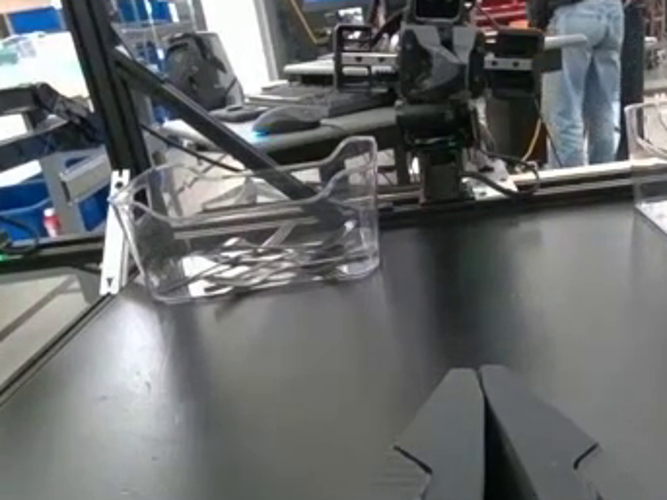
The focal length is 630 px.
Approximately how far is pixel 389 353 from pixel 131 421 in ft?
0.597

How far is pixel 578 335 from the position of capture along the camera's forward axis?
0.431 meters

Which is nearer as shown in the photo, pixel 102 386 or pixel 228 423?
pixel 228 423

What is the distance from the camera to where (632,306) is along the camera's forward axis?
45.5 cm

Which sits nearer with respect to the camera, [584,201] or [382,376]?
[382,376]

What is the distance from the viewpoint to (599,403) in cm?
35.4

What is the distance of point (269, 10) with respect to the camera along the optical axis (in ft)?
13.199

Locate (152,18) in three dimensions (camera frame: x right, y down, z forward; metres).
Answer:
(-1.047, -1.359, 3.947)

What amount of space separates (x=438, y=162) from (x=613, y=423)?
43.3cm

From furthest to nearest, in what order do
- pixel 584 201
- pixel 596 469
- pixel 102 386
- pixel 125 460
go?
pixel 584 201 → pixel 102 386 → pixel 125 460 → pixel 596 469

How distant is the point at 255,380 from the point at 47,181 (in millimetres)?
2442

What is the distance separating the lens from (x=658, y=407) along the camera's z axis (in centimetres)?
34.0

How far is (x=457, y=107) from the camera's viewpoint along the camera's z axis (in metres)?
0.685

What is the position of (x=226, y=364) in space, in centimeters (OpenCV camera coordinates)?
(-7.9, 8.7, 48.7)

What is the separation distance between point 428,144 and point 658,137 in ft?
0.811

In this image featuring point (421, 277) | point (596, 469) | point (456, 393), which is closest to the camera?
point (596, 469)

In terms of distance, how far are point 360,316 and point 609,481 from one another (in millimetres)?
460

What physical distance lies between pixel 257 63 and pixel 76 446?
3925 mm

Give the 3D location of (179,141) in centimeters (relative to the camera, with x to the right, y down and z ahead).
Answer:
(-18.7, -13.4, 82.2)

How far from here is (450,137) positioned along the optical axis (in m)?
0.705

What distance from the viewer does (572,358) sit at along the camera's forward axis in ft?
1.324

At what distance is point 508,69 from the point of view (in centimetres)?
56.6
